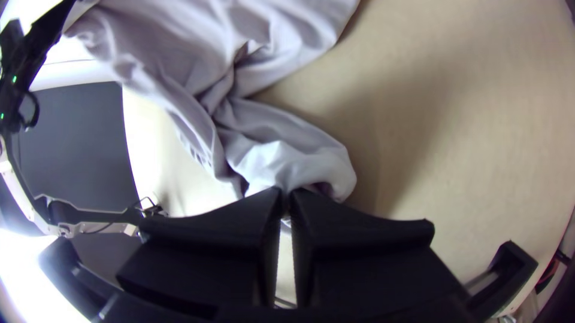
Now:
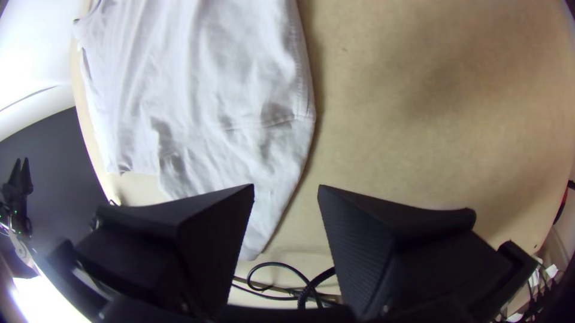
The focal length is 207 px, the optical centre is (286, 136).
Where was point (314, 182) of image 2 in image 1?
hidden
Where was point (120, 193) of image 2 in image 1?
[162, 197]
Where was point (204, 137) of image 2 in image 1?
hidden
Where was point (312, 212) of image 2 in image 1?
hidden
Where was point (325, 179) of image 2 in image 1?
hidden
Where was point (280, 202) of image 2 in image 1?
hidden
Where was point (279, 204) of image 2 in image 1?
hidden
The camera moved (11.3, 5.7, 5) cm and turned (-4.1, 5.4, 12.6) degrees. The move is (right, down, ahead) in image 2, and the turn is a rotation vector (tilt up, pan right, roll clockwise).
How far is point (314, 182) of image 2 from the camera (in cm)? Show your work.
Same point in image 1: hidden, so can't triangulate
Estimated depth ≈ 17.0 cm
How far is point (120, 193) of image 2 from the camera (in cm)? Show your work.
Same point in image 1: (162, 197)
Lens distortion: too large to triangulate
Estimated depth ≈ 42.5 cm
